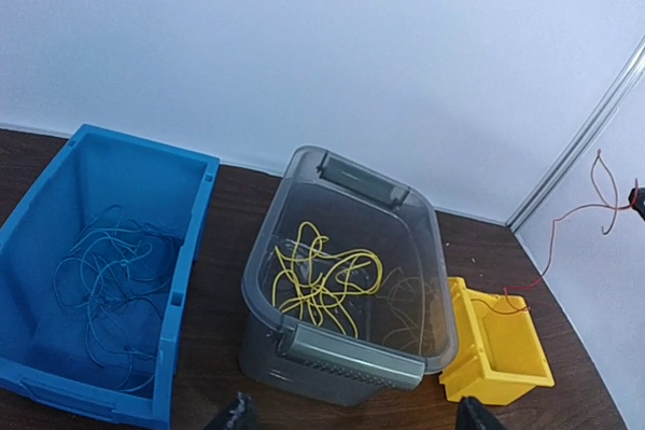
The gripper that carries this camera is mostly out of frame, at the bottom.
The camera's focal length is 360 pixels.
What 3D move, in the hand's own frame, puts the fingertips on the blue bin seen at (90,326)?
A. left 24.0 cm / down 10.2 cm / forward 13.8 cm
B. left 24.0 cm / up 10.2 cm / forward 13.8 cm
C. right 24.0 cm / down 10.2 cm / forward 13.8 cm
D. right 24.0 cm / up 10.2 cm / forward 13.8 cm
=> A.
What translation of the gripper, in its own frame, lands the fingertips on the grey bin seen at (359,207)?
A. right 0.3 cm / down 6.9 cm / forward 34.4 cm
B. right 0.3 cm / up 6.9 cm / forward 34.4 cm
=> A.
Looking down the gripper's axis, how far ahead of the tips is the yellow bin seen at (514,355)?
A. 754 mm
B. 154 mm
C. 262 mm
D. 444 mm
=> C.
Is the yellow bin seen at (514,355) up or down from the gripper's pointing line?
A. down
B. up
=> A.
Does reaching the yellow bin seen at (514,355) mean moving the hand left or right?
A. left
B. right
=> B.
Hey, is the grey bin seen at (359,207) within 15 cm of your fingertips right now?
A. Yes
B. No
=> B.
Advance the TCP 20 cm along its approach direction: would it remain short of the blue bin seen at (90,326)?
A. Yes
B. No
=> B.
